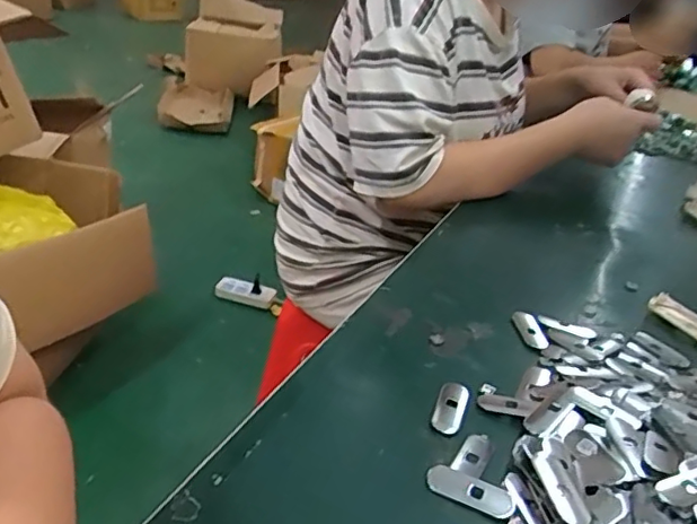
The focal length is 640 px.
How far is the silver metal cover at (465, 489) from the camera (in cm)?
37.7
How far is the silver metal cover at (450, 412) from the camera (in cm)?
44.0
